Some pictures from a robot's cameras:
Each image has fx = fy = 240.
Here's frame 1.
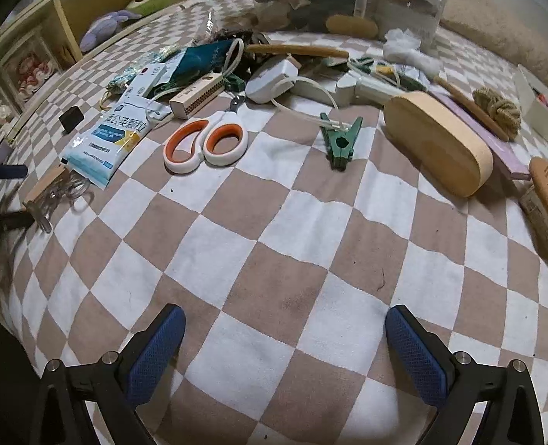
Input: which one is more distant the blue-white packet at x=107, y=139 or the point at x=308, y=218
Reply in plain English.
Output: Ranking the blue-white packet at x=107, y=139 and the point at x=308, y=218 by depth, the farther comes out as the blue-white packet at x=107, y=139.
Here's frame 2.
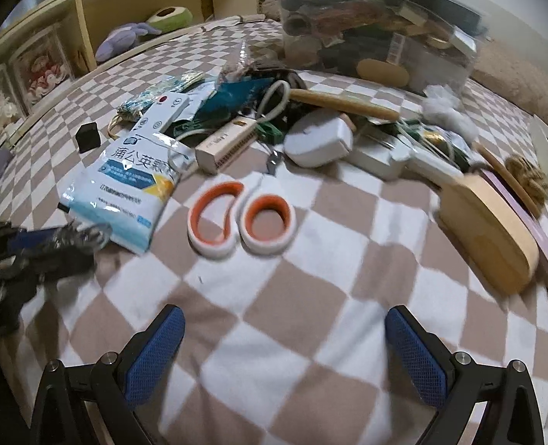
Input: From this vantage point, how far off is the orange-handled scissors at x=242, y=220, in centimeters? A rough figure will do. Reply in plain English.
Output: The distance from the camera to the orange-handled scissors at x=242, y=220 comes out to 13 cm.
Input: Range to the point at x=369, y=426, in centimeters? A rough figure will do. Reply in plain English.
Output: The point at x=369, y=426 sits 7 cm from the camera.
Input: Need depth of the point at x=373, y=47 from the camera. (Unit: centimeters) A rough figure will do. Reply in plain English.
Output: The camera is separated from the point at x=373, y=47 by 28 cm.
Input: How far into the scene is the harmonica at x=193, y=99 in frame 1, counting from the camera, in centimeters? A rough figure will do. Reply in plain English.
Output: Along the camera's viewing axis, the harmonica at x=193, y=99 in frame 1 is 18 cm out.
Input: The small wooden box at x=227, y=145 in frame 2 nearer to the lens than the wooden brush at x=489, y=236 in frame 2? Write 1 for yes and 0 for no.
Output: 0
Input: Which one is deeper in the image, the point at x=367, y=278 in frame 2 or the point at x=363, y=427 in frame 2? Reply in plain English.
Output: Between the point at x=363, y=427 in frame 2 and the point at x=367, y=278 in frame 2, the greater distance from the camera belongs to the point at x=367, y=278 in frame 2.
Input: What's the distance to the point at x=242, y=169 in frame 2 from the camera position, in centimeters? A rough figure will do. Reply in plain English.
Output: The camera sees the point at x=242, y=169 in frame 2 at a depth of 17 cm.
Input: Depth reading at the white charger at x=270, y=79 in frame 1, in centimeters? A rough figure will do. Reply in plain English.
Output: The depth of the white charger at x=270, y=79 in frame 1 is 16 cm.
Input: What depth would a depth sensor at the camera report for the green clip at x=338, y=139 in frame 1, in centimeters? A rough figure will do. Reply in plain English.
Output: The scene depth at the green clip at x=338, y=139 in frame 1 is 15 cm.
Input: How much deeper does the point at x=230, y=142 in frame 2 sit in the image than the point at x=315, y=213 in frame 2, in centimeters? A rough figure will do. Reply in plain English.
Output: Measured from the camera, the point at x=230, y=142 in frame 2 sits behind the point at x=315, y=213 in frame 2 by 2 cm.
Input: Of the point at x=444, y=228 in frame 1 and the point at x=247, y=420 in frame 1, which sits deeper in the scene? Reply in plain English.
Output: Of the point at x=444, y=228 in frame 1 and the point at x=247, y=420 in frame 1, the more distant from the viewpoint is the point at x=444, y=228 in frame 1.
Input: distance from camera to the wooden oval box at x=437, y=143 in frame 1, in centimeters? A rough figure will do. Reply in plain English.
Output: Along the camera's viewing axis, the wooden oval box at x=437, y=143 in frame 1 is 12 cm out.
